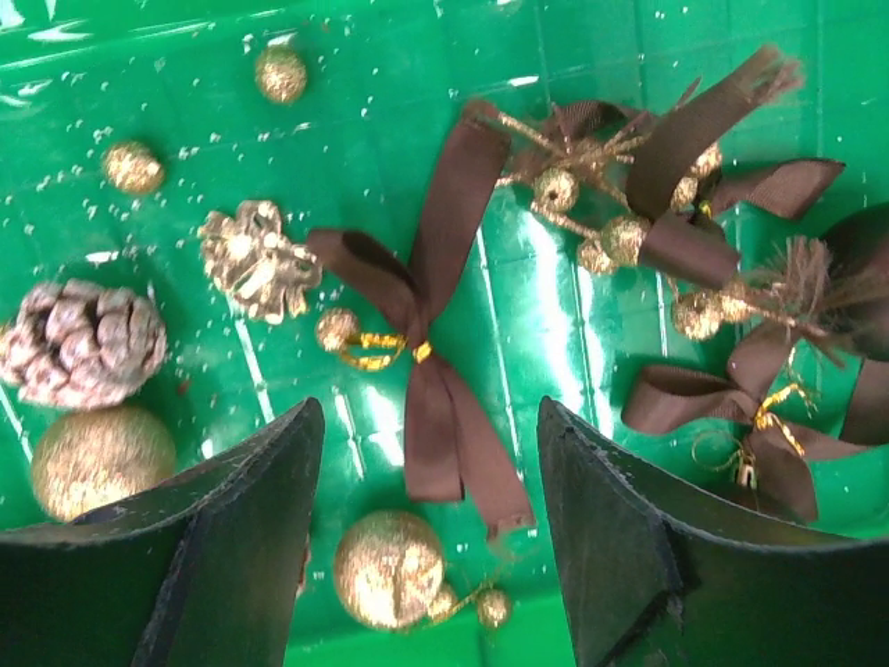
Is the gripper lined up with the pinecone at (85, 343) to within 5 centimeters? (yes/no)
No.
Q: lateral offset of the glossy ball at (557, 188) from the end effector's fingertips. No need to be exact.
Right: 4 centimeters.
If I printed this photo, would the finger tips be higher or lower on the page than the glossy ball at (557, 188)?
In the photo, the finger tips appear lower than the glossy ball at (557, 188).
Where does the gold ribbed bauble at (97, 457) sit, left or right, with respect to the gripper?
Left.
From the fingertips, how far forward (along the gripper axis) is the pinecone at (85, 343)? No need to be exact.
Around 1 centimeter.
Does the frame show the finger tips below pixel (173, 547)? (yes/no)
No.
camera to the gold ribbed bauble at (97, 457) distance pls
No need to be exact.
Around 15 centimeters.
